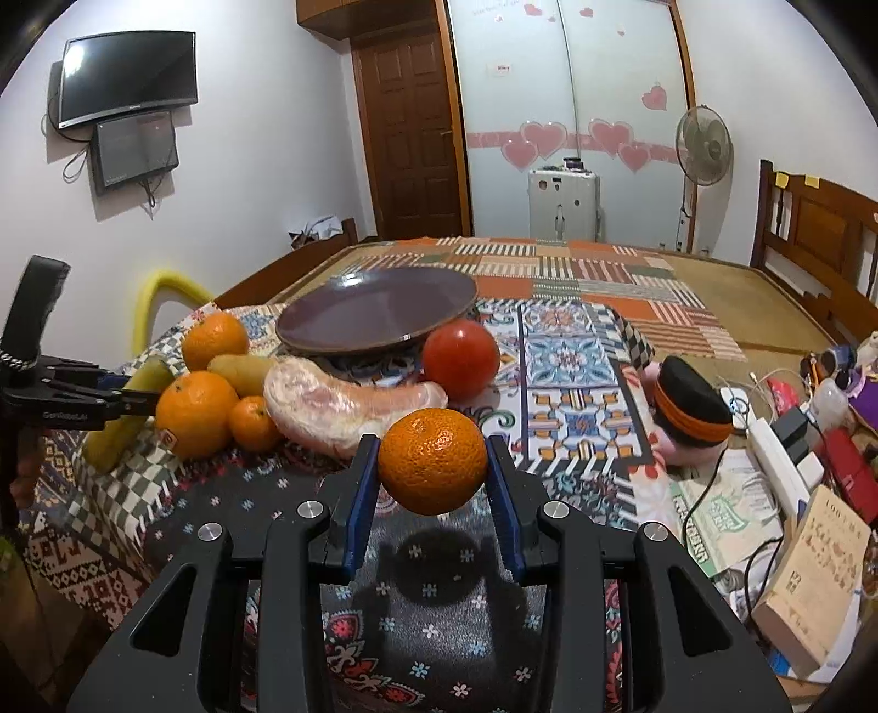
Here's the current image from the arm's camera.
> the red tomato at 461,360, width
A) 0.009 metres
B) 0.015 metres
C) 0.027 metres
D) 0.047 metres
D) 0.047 metres
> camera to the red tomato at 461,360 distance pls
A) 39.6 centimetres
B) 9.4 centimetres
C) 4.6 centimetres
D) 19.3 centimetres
D) 19.3 centimetres
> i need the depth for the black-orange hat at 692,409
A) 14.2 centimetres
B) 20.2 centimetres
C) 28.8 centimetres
C) 28.8 centimetres
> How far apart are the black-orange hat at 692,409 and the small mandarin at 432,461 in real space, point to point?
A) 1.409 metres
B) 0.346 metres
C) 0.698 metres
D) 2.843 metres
B) 0.346 metres
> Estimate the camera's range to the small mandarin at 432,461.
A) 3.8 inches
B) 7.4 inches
A) 3.8 inches
